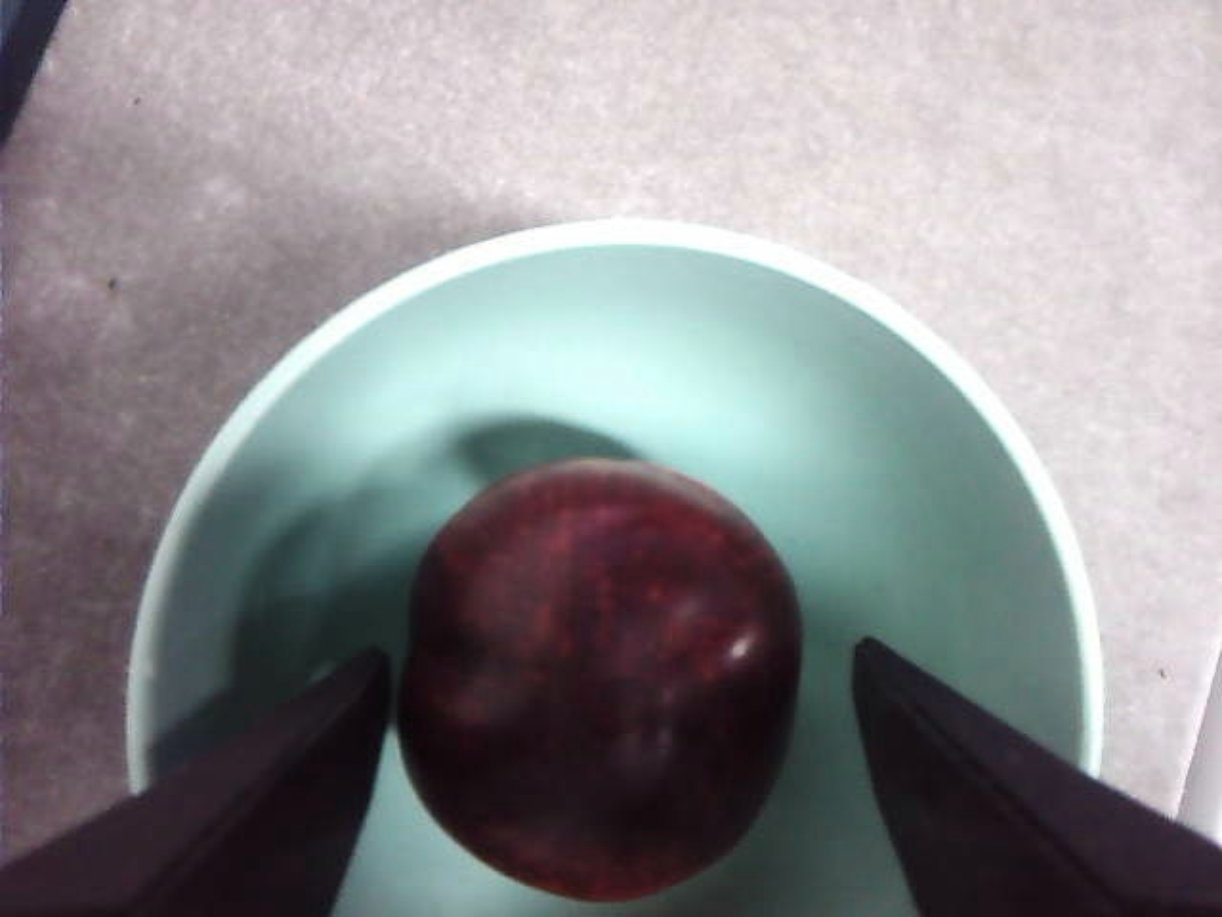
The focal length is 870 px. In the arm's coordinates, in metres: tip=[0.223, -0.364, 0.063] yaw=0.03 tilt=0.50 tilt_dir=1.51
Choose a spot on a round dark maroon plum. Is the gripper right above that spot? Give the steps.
Round dark maroon plum: pixel (598, 679)
Where the gripper would land: (632, 668)
Gap right in the image: about -0.005 m
Gap up in the image: about 0.001 m
Image right, in the arm's axes = (cos(yaw), sin(yaw)) = (cos(0.03), sin(0.03)) = (1.000, 0.030)
Image up, in the arm's axes = (-sin(yaw), cos(yaw)) = (-0.030, 1.000)
Move = gap right * image right + gap up * image up = -0.005 * (1.000, 0.030) + 0.001 * (-0.030, 1.000) = (-0.005, 0.001) m
Goal = tip + move = (0.223, -0.364) + (-0.005, 0.001) = (0.218, -0.363) m
Distance to move = sqrt((-0.005)^2 + 0.001^2) = 0.005 m
Lined up (within 0.02 m)? 0.005 < 0.02, so yes
